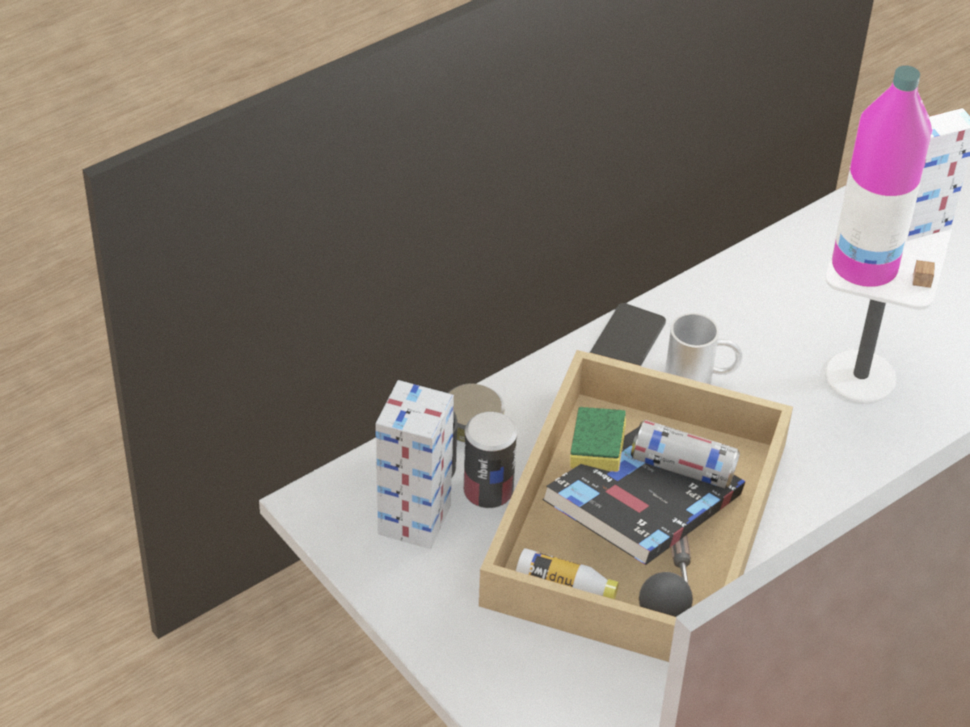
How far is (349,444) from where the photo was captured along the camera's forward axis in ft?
10.988

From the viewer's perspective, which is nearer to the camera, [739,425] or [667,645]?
[667,645]

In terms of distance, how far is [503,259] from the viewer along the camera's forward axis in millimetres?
3307

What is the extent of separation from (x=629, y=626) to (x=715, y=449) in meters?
0.279

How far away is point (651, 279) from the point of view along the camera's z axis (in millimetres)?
3628

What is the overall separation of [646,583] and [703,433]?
0.318 meters

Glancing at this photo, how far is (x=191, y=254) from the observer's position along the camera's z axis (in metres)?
2.832

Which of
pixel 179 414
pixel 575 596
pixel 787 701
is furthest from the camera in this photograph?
pixel 179 414

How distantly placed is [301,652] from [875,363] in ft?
3.541

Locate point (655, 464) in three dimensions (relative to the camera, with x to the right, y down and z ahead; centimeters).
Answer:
(22.1, 13.1, 263.8)

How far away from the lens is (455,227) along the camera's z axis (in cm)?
317.3

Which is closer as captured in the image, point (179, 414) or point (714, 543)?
point (714, 543)

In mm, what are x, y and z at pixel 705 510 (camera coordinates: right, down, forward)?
(280, 186, 2598)

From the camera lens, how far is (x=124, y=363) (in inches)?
113.44

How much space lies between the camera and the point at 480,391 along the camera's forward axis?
108.57 inches

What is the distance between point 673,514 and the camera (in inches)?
101.41

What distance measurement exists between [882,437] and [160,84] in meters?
2.110
